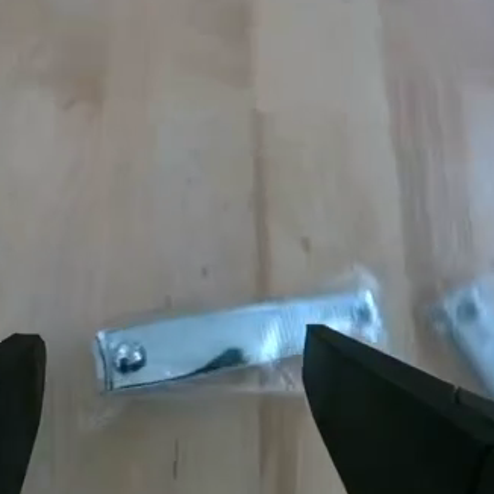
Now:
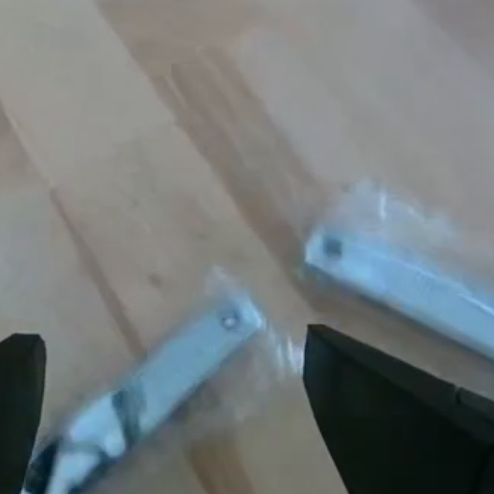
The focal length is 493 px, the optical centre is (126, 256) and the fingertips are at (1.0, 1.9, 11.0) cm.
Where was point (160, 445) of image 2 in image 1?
[244, 381]
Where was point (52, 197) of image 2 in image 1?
[254, 120]
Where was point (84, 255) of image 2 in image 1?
[257, 189]
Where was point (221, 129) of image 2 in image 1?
[423, 158]
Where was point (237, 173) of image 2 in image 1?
[415, 204]
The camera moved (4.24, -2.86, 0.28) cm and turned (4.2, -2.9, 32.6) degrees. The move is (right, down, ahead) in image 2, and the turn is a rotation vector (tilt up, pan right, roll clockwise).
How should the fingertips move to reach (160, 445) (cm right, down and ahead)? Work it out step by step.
Match in image 1: (244, 381)
Lens distortion: small
Without the rotation = (244, 381) rotated by (-4.2, 2.9, -32.6) degrees = (332, 327)
Parallax in x = 332 - 160 = 172 px
Pixels from centre = 332 - 126 = 206 px
Depth = (focal length · move right - pixels from centre · move ahead) / parallax = (493 · 4.24 - 206 · 0.28) / 172 = (2090.32 - 57.68) / 172 = 2032.64 / 172 = 11.8 cm
Right of the camera = (x - centre x) · depth / focal length = (160 - 126) · 11.8 / 493 = 0.8 cm
Down from the camera = (y - centre y) · depth / focal length = (445 - 256) · 11.8 / 493 = 4.5 cm
From the fingertips = (right, down, depth) - fingertips = (0.8, 4.5, 11.8) - (1.0, 1.9, 11.0) = (-0.2, 2.6, 0.8) cm
Would the fingertips close on that exact spot? no
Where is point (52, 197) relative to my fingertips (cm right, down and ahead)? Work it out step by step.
Match in image 1: (254, 120)
Lens distortion: small
Without the rotation = (254, 120) rotated by (-4.2, 2.9, -32.6) degrees = (194, 102)
Parallax in x = 194 - 52 = 142 px
Pixels from centre = 194 - 126 = 68 px
Depth = (focal length · move right - pixels from centre · move ahead) / parallax = (493 · 4.24 - 68 · 0.28) / 142 = (2090.32 - 19.04) / 142 = 2071.28 / 142 = 14.6 cm
Right of the camera = (x - centre x) · depth / focal length = (52 - 126) · 14.6 / 493 = -2.2 cm
Down from the camera = (y - centre y) · depth / focal length = (197 - 256) · 14.6 / 493 = -1.7 cm
From the fingertips = (right, down, depth) - fingertips = (-2.2, -1.7, 14.6) - (1.0, 1.9, 11.0) = (-3.2, -3.6, 3.6) cm
Would the fingertips close on that exact spot? no
